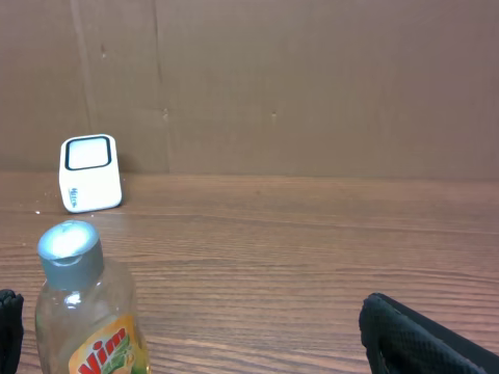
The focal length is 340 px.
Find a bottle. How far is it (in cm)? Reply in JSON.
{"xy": [90, 341], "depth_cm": 17.8}
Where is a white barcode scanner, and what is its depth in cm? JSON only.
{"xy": [90, 187], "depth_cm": 51.1}
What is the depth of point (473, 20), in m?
0.47
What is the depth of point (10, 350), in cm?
8.9
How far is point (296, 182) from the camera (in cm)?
59.1
